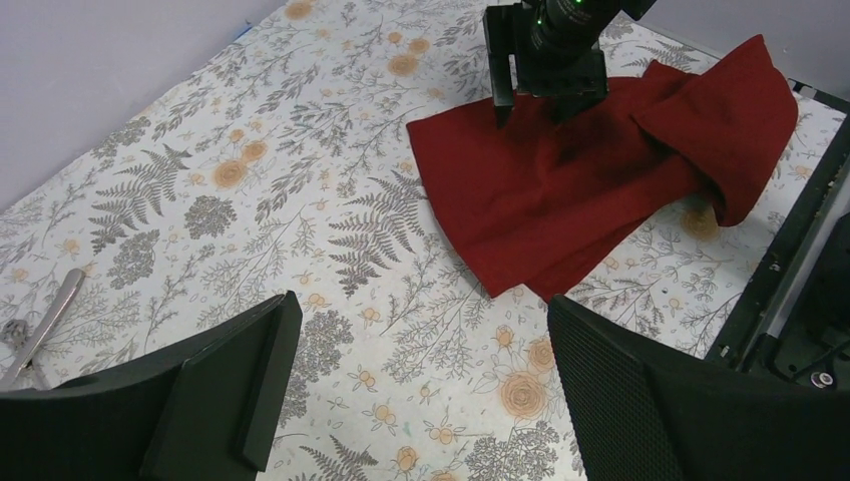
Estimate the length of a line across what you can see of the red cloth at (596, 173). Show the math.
Real span: about 39.9 cm
Edge pixels: (439, 223), (796, 112)
Span in pixels = sqrt((796 - 439)^2 + (223 - 112)^2) = 374 px
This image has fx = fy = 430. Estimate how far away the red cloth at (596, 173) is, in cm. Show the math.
Depth = focal length * real span / span in pixels = 430 * 39.9 / 374 = 45.9 cm
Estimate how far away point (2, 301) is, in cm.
46.3
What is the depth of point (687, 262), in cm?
42.9
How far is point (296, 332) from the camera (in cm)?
14.6
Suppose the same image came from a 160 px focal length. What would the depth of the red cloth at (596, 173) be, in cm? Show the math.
Depth = focal length * real span / span in pixels = 160 * 39.9 / 374 = 17.1 cm
